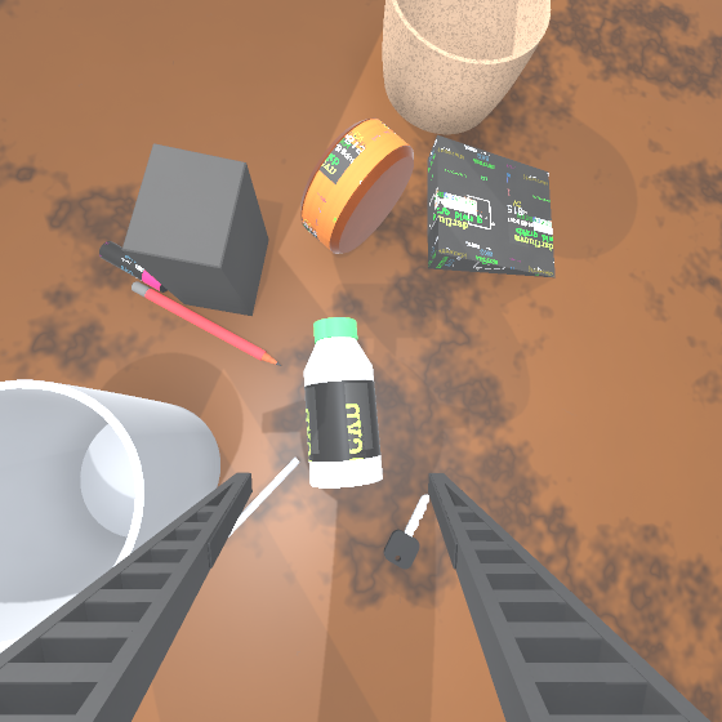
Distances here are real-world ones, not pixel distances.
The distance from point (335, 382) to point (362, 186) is 11.7 centimetres.
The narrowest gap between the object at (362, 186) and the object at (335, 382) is 4.9 centimetres.
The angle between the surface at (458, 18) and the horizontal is 79 degrees.
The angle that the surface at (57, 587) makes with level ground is 89 degrees.
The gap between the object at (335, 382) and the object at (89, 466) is 6.1 centimetres.
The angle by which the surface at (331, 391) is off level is 15 degrees.
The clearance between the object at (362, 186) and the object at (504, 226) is 2.5 centimetres.
